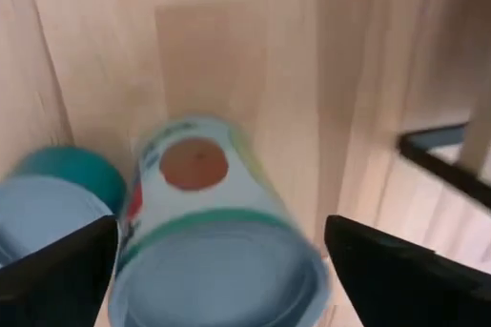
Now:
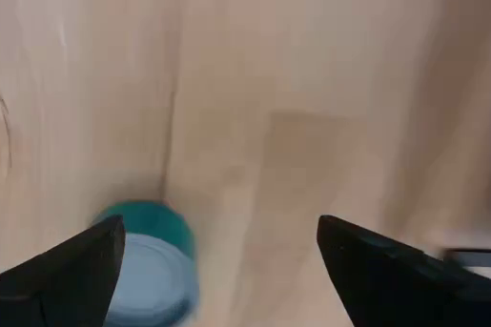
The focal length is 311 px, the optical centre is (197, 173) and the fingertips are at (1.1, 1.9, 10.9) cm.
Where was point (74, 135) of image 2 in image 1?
out of view
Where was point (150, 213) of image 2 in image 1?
[69, 159]
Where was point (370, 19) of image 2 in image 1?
out of view
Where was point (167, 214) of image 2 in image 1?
[87, 157]
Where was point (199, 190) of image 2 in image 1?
[108, 123]
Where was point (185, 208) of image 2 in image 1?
[100, 146]
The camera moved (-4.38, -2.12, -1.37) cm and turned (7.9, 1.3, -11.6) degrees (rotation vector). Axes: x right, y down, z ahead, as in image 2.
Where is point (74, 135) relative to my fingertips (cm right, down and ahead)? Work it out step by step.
Match in image 1: out of view, so can't triangulate
Depth ≈ 15.1 cm
Right of the camera = (x − centre x) × depth ÷ focal length = (74 − 197) × 15.1 ÷ 311 = -6.0 cm
Down from the camera = (y − centre y) × depth ÷ focal length = (135 − 173) × 15.1 ÷ 311 = -1.8 cm
From the fingertips = (right, down, depth) − fingertips = (-6.0, -1.8, 15.1) − (1.1, 1.9, 10.9) = (-7.1, -3.7, 4.2) cm
Between the fingers? no
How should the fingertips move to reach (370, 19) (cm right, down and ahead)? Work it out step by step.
Match in image 1: out of view, so can't triangulate
Depth ≈ 13.8 cm
Right of the camera = (x − centre x) × depth ÷ focal length = (370 − 197) × 13.8 ÷ 311 = 7.7 cm
Down from the camera = (y − centre y) × depth ÷ focal length = (19 − 173) × 13.8 ÷ 311 = -6.8 cm
From the fingertips = (right, down, depth) − fingertips = (7.7, -6.8, 13.8) − (1.1, 1.9, 10.9) = (6.6, -8.7, 2.9) cm
Between the fingers? no
